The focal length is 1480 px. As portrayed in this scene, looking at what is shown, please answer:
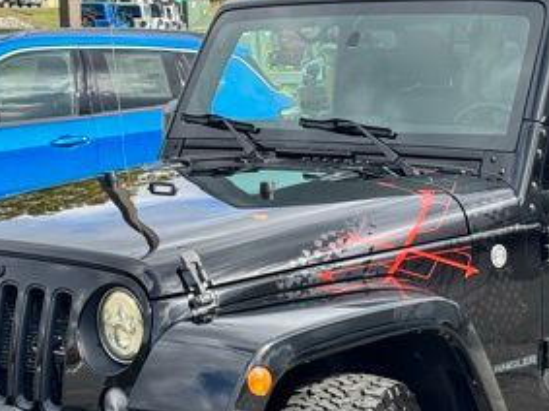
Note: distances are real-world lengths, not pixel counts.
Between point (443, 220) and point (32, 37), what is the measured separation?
16.8ft

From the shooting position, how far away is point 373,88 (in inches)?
186

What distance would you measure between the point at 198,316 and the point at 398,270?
0.66 metres

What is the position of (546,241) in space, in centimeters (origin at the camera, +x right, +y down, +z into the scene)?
(81, 11, 435)

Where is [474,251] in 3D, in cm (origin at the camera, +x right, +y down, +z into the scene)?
(56, 13, 416)

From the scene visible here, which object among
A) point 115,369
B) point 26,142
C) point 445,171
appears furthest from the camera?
point 26,142

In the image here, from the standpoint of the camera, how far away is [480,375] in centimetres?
398

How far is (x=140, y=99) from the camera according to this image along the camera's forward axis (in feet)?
30.1

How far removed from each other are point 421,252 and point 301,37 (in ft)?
4.15

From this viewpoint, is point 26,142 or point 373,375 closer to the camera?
point 373,375

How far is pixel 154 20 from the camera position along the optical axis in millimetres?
48448

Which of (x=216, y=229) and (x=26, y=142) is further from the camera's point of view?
(x=26, y=142)

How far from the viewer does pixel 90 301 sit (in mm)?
3671

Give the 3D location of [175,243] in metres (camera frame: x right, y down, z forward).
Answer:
(-0.25, 0.10, 3.78)

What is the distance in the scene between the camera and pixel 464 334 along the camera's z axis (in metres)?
3.94

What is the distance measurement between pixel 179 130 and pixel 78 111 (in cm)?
379

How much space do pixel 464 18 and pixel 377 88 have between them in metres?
0.35

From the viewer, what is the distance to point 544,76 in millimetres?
4427

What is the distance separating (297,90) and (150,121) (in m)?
4.31

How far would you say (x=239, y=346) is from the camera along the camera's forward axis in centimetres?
347

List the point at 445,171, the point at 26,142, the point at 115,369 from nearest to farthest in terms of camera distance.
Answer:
the point at 115,369, the point at 445,171, the point at 26,142

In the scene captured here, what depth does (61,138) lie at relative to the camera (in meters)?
8.70
